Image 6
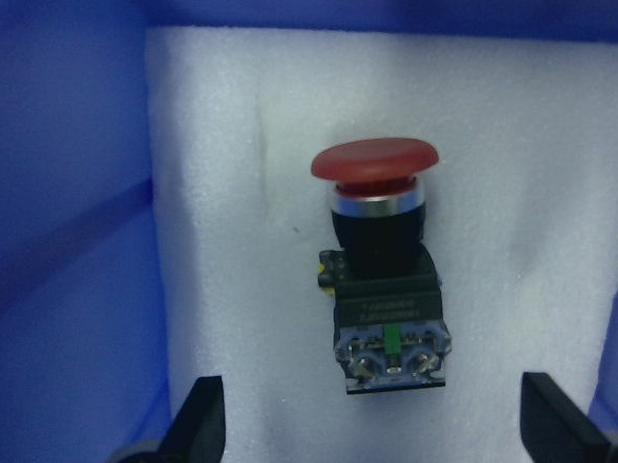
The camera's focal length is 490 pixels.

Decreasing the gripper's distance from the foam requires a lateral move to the right.
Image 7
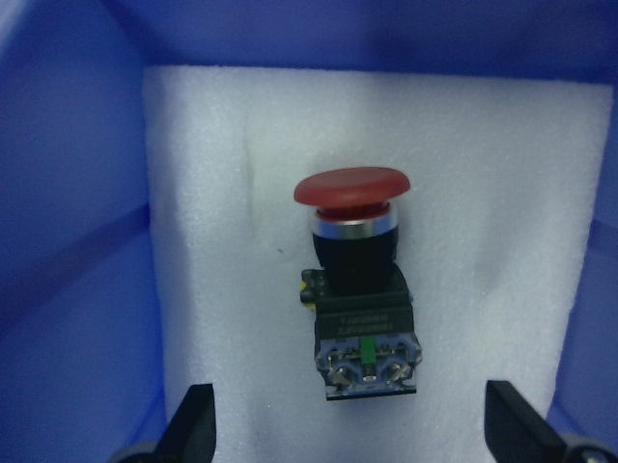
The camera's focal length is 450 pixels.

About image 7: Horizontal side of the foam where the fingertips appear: left
